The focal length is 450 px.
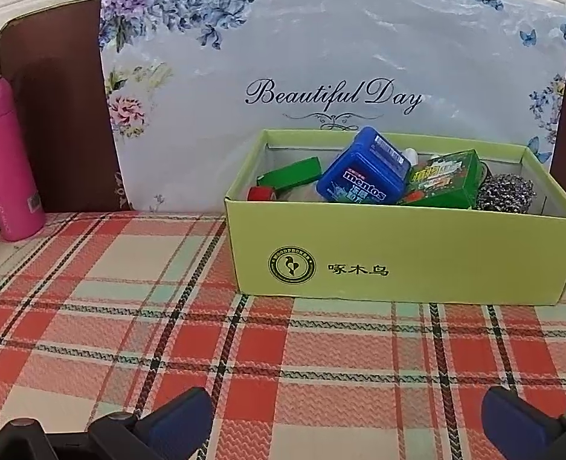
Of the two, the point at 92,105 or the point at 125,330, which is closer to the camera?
the point at 125,330

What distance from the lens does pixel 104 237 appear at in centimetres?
46.3

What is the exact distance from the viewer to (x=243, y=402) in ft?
0.913

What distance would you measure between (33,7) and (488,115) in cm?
53.3

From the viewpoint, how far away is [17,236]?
489 millimetres

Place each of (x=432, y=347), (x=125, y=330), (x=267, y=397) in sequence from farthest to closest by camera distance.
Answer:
(x=125, y=330), (x=432, y=347), (x=267, y=397)

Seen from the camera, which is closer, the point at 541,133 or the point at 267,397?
the point at 267,397

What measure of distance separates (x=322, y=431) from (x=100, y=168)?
1.317 ft

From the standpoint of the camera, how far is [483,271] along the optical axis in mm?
324

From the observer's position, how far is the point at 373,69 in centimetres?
41.3

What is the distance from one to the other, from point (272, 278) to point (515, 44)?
0.326m

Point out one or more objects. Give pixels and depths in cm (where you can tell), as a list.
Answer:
- light green box (407,260): 32.9 cm
- pink flask (2,163): 44.6 cm
- steel scourer (507,193)
- green block (292,173): 41.1 cm
- green carton (443,178): 32.7 cm

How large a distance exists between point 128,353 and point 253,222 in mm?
137

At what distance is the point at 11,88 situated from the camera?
0.433m

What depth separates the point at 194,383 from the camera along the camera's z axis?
0.960ft

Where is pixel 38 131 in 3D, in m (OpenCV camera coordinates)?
(-0.306, -0.128, 0.492)

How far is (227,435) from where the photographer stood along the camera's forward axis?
0.257 meters

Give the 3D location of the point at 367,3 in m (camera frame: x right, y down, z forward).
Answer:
(0.072, -0.217, 0.383)
